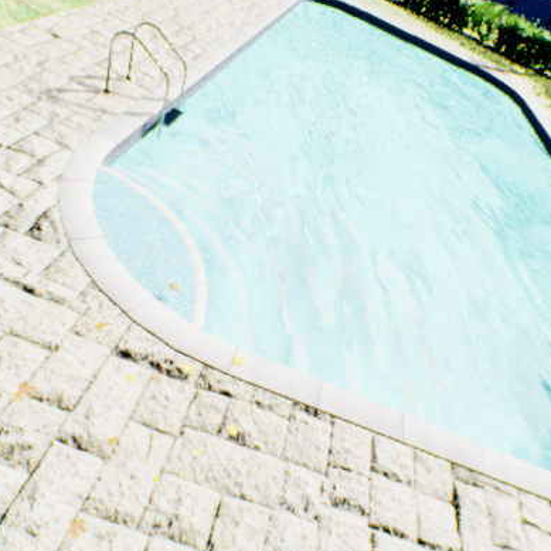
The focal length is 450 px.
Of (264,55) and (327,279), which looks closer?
(327,279)

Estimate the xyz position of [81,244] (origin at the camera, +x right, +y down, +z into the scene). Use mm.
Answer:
(-1834, -303, 4432)

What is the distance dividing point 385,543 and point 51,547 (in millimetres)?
2261

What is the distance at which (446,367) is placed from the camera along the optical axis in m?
8.13

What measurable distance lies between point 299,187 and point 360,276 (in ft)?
10.7

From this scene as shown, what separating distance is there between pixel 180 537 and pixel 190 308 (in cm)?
204

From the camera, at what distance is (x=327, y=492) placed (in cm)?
353

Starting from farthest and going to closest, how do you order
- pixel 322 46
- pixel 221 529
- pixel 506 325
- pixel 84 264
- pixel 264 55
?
pixel 322 46, pixel 264 55, pixel 506 325, pixel 84 264, pixel 221 529

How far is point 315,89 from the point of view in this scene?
60.8 ft

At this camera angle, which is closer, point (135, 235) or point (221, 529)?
point (221, 529)

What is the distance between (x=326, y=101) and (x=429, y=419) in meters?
14.3

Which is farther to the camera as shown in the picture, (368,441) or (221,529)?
(368,441)

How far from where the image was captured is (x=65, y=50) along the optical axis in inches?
284

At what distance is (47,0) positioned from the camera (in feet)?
27.4

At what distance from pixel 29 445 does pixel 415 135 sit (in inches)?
747

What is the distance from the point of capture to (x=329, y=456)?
3741 millimetres

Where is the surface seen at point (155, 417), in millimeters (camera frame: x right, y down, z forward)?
(-898, 1068, 3511)

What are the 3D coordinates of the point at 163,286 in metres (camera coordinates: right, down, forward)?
(-1.09, 0.11, 4.57)

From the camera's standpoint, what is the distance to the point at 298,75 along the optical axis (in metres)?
19.2

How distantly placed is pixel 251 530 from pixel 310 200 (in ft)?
28.9

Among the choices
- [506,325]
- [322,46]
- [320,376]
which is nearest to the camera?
[320,376]

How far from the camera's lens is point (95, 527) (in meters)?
2.90

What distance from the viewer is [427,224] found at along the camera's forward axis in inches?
493
